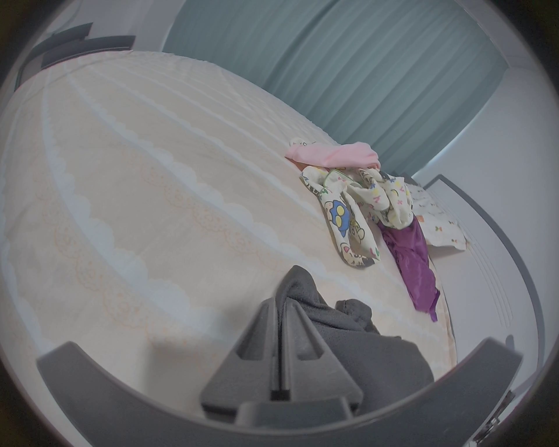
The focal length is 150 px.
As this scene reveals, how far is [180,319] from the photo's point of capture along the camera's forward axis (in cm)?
6.1

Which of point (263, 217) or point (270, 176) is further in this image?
point (270, 176)

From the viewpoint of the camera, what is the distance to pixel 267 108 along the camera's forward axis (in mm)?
433

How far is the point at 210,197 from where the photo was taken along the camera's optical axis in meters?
0.114

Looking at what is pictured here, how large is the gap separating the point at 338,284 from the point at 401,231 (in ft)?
0.804

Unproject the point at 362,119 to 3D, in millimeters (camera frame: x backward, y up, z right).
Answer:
(-1042, 906, 725)

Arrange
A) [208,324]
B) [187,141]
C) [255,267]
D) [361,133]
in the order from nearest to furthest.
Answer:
1. [208,324]
2. [255,267]
3. [187,141]
4. [361,133]

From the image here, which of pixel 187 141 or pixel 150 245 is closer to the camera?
pixel 150 245

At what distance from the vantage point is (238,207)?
12.4 centimetres

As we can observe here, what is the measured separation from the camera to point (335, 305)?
0.121m

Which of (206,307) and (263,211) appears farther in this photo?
(263,211)

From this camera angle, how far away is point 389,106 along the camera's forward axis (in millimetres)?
885

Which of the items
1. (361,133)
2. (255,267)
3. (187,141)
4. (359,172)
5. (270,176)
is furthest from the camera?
(361,133)

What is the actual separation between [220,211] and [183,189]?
3.4 cm

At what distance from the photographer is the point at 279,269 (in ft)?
0.370

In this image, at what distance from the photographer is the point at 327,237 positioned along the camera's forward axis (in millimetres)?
173

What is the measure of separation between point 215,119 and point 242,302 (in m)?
0.250

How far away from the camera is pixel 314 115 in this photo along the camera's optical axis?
3.770 ft

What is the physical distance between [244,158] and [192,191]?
0.088 meters

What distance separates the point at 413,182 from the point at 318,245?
4.906 feet

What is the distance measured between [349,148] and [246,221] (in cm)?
20.3

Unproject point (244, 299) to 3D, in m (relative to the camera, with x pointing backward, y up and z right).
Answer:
(-0.087, -0.047, -0.021)

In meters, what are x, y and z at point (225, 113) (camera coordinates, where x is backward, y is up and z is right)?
(-0.230, 0.204, -0.098)
